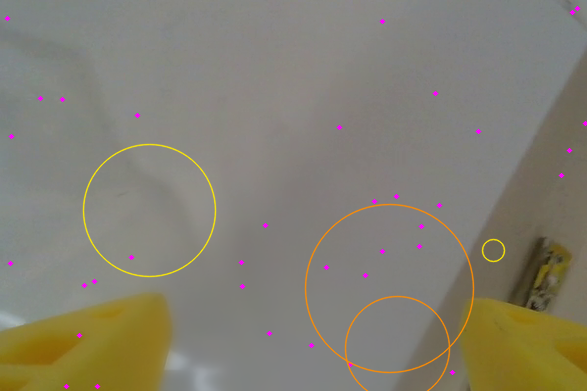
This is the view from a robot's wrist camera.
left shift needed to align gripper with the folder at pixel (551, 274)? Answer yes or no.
no

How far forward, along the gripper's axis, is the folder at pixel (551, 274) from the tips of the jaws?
9.5 centimetres

